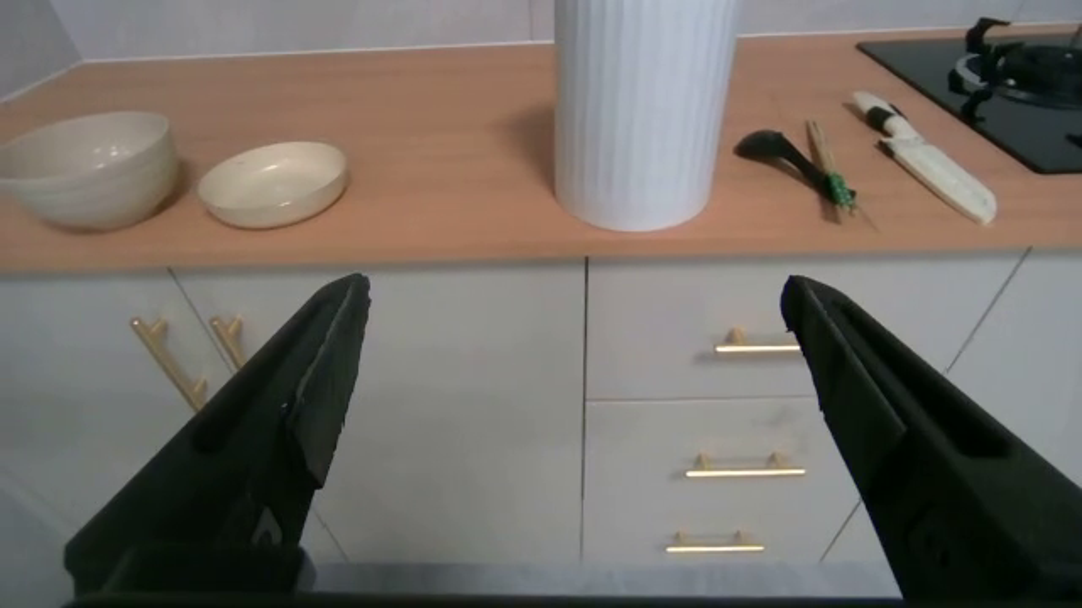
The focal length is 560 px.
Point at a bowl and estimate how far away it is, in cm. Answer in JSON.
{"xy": [276, 184], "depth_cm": 54.9}
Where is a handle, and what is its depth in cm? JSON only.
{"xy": [153, 335], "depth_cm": 55.1}
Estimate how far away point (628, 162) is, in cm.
41.9
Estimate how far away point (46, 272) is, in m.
0.500
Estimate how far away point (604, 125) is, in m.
0.409
